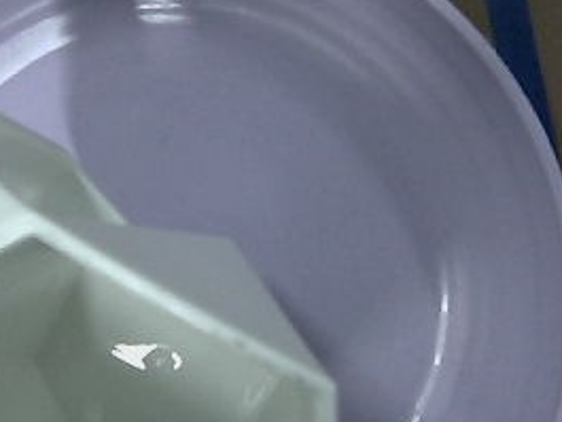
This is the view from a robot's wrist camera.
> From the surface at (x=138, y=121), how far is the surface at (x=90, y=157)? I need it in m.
approximately 0.016 m
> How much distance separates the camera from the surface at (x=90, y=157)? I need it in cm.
approximately 24.8 cm
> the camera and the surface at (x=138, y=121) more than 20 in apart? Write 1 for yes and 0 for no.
0
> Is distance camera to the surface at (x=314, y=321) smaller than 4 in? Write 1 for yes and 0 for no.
0
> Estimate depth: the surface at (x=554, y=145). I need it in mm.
approximately 248 mm
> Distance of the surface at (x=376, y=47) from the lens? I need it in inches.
approximately 9.2 in
